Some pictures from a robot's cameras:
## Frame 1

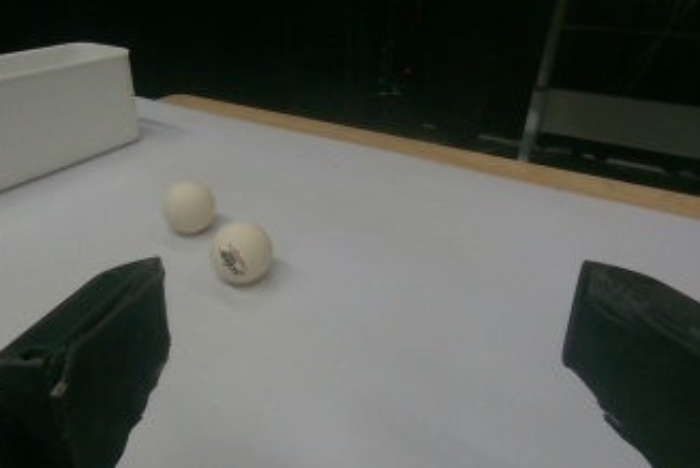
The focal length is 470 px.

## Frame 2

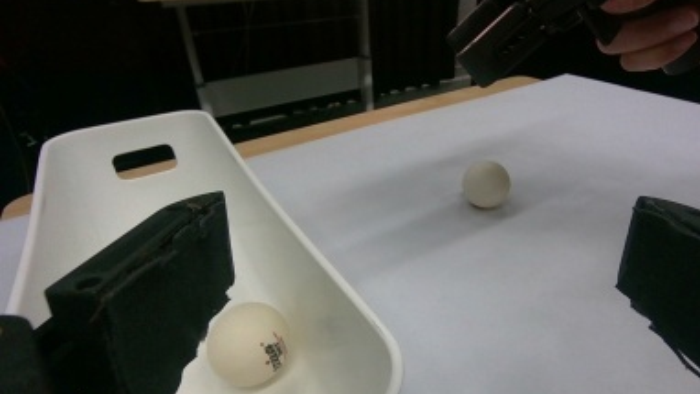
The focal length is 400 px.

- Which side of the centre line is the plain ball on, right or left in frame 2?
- right
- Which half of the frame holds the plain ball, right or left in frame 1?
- left
